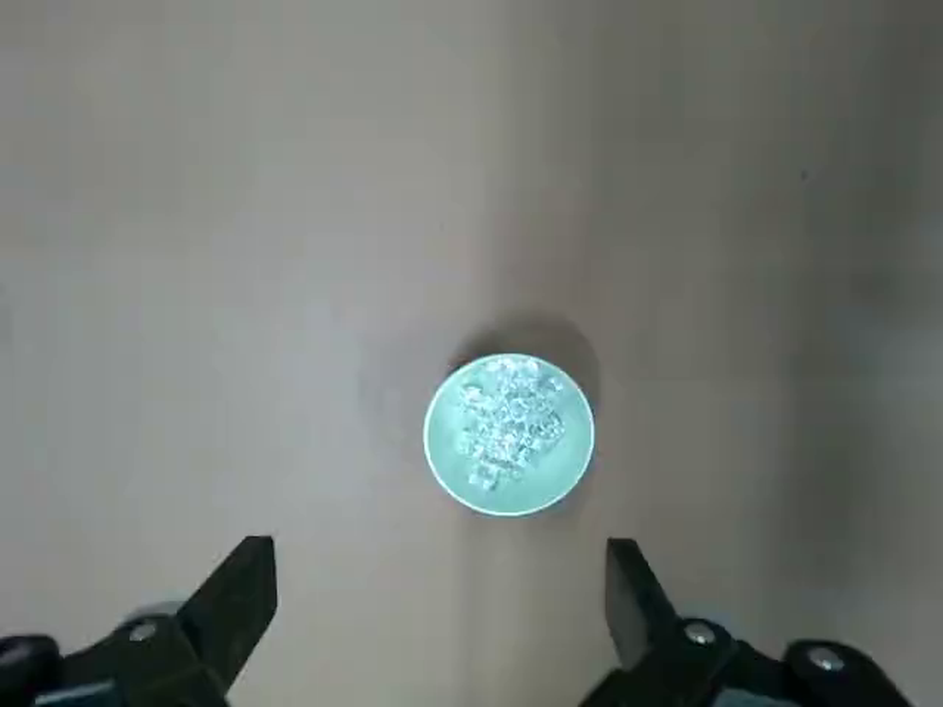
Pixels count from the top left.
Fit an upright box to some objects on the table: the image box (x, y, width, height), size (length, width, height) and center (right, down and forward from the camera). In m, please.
light green bowl: [424, 354, 171, 163]; [0.134, 0.130, 0.041]; [0.030, 0.065, 0.479] m

